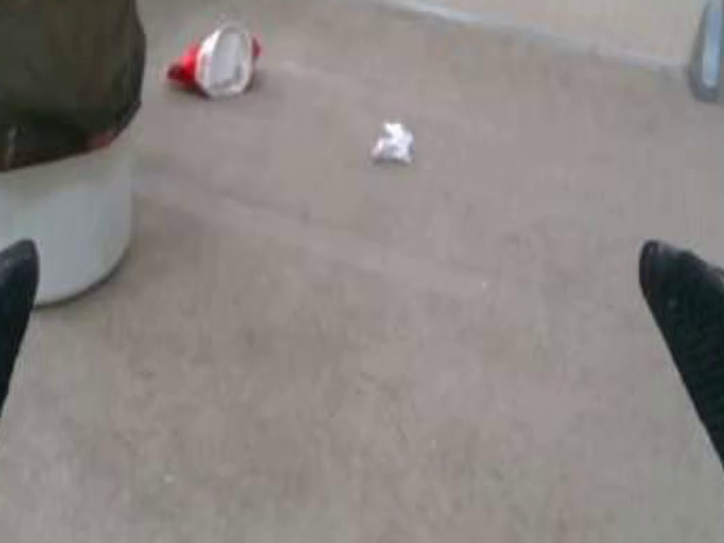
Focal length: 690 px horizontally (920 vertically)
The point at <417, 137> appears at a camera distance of 104 cm.
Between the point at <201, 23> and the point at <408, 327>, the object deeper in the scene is the point at <201, 23>.
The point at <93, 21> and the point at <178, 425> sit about 27 cm from each other.
